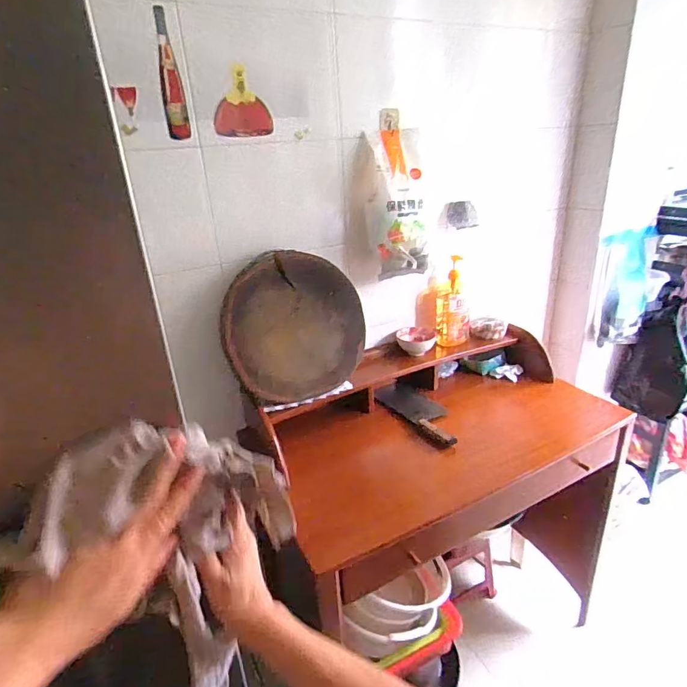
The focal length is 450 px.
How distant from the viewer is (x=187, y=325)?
998 mm

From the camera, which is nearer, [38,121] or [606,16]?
[38,121]

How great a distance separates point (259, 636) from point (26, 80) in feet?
2.071

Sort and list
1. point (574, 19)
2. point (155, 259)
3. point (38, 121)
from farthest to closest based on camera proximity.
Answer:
1. point (574, 19)
2. point (155, 259)
3. point (38, 121)

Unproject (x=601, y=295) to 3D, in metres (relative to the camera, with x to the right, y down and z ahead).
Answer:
(0.843, -0.157, 1.460)

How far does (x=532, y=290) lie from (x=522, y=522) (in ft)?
2.720

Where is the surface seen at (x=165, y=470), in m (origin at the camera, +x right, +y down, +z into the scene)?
(-0.129, 0.092, 0.332)

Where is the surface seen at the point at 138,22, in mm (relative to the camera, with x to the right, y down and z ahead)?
(-370, -581, 809)

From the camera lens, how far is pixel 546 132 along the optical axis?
1501 mm

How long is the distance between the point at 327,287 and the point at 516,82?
1234mm

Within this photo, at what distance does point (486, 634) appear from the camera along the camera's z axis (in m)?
1.538

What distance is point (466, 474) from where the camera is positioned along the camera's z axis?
1.052 metres

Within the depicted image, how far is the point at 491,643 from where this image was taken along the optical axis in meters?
1.534

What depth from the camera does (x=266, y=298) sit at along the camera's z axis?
3.335ft

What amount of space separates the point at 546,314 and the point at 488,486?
0.872 metres

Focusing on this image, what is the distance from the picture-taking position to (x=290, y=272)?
1.026 meters

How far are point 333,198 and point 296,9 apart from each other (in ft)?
1.277

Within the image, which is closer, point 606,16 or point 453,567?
point 606,16

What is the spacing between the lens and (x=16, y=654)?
0.910 feet

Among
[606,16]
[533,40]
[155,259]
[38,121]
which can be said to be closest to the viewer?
[38,121]

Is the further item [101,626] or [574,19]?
[574,19]

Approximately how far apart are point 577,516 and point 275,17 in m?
1.506

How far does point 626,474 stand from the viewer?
1771 millimetres
